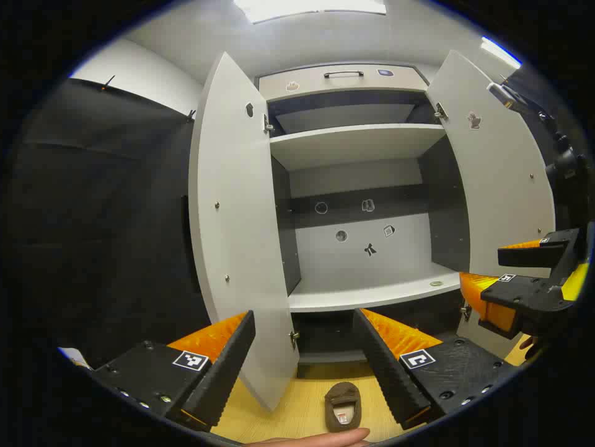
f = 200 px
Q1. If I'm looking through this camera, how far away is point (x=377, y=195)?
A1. It's about 0.650 meters away.

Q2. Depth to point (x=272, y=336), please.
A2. 0.298 meters, roughly.

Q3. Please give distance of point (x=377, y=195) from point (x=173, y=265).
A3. I'd say 0.883 meters.

